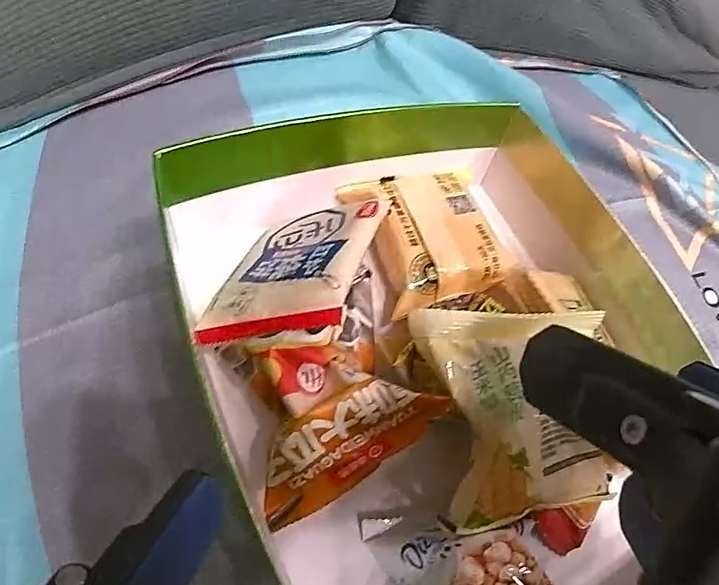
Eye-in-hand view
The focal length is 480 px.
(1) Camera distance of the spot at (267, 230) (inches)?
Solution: 10.0 in
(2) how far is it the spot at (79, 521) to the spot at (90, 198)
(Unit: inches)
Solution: 7.6 in
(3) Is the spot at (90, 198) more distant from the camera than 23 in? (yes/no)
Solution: no
